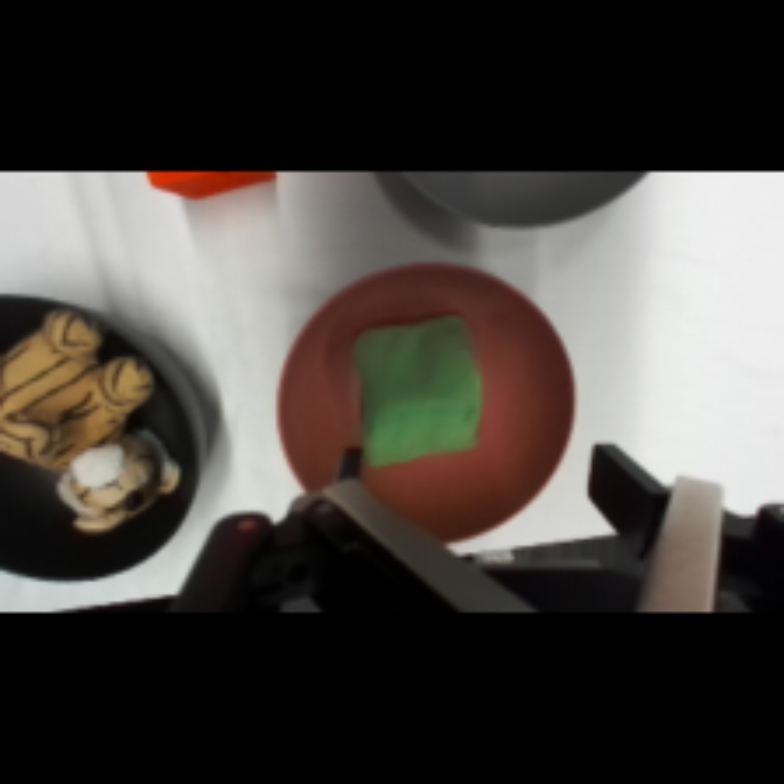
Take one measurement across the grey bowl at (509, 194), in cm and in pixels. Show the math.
Actual size ≈ 9.7 cm
Edges: (428, 199), (617, 199)
Size in the image = 617 - 428 = 189 px
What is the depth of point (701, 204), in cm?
27.9
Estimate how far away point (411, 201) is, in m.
0.271
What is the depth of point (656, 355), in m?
0.307
